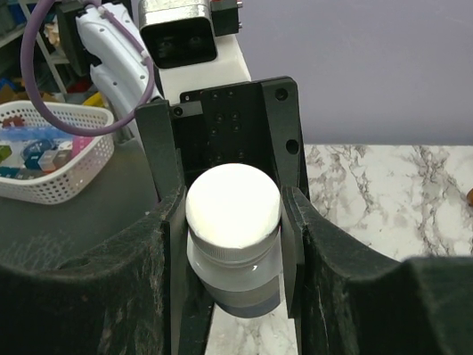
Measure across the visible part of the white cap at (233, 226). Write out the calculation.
Actual span: about 4.1 cm
Endpoints: (233, 163), (233, 262)
Span in pixels = 262 - 163 = 99 px
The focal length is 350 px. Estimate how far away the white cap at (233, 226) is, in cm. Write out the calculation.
Depth = focal length * actual span / span in pixels = 350 * 4.1 / 99 = 14.5 cm
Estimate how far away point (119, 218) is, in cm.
62.1
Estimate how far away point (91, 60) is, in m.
0.478
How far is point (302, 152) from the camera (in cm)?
21.7
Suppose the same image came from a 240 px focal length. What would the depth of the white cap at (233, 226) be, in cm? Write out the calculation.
Depth = focal length * actual span / span in pixels = 240 * 4.1 / 99 = 9.9 cm
